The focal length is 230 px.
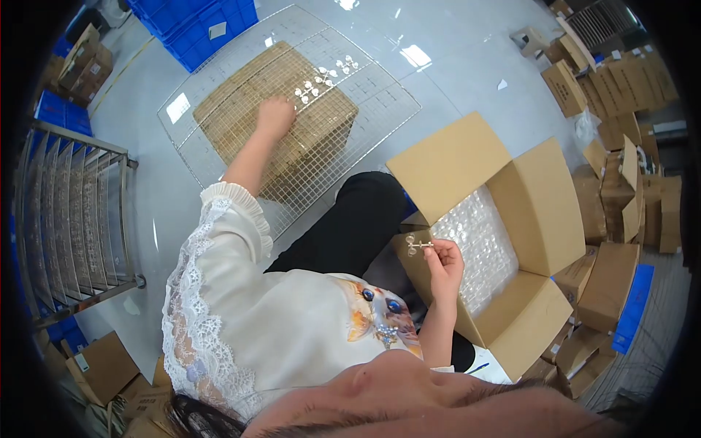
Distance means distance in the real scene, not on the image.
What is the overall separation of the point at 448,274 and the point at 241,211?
1.167ft

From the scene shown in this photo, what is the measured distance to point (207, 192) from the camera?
12.48 inches

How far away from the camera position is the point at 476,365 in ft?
2.096

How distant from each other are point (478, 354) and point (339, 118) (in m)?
0.929

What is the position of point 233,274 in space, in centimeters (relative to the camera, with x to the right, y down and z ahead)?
(-13.8, 6.5, 22.2)

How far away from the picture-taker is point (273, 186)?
0.496 metres

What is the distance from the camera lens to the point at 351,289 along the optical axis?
13.30 inches

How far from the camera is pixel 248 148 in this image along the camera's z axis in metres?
0.372

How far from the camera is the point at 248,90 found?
18.59 inches

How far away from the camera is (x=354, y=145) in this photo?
0.520m

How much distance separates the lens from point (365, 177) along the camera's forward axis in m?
0.449

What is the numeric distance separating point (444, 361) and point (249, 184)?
49.6 cm

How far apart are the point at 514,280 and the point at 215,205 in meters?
0.899

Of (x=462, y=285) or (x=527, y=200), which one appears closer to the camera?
(x=527, y=200)

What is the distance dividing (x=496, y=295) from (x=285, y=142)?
32.30 inches

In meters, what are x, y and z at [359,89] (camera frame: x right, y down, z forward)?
(0.008, -0.333, 0.522)

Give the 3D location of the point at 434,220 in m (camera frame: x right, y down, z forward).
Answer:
(0.160, 0.009, 0.440)

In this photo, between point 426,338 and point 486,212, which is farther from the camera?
point 486,212

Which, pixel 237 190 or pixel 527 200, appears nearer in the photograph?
pixel 237 190

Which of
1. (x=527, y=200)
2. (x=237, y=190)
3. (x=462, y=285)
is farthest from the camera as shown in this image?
(x=462, y=285)

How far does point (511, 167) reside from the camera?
50.1 centimetres

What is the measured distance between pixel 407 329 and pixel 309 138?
1.480ft

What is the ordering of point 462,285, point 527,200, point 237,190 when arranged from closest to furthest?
point 237,190 → point 527,200 → point 462,285
